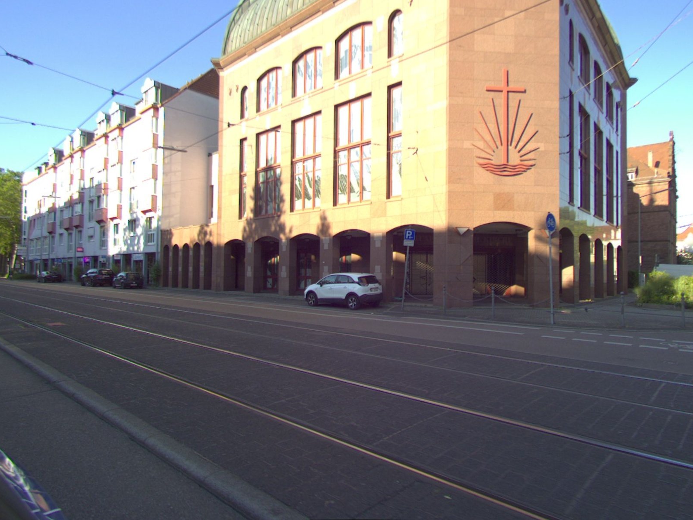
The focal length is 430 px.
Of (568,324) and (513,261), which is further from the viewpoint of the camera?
(513,261)

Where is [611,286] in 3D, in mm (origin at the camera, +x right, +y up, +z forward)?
(18456, -1773, 29525)

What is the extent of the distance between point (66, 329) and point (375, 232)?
515 inches

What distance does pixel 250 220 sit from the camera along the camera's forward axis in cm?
2868

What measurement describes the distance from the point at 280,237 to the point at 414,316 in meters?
10.7

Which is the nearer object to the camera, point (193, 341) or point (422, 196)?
point (193, 341)

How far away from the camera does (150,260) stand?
39621 millimetres

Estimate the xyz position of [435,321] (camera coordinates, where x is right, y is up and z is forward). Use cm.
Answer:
(361, -241, 1735)

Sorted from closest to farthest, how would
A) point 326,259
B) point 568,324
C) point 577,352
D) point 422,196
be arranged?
point 577,352, point 568,324, point 422,196, point 326,259

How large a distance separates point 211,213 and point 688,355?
3846cm

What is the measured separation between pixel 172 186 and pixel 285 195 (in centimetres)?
1801

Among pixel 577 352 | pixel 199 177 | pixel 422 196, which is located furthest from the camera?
pixel 199 177

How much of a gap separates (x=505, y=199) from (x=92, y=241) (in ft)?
160

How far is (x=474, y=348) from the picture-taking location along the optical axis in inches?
430

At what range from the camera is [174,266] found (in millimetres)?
36856

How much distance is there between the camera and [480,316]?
740 inches

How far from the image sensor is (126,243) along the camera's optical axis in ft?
144

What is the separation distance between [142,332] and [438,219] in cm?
1215

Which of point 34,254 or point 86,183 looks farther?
point 34,254

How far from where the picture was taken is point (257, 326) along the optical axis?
15.6 m

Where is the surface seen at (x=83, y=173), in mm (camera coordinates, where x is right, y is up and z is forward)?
(-33813, 10873, 56783)

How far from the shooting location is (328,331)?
14413mm

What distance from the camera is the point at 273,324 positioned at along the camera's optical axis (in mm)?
16906
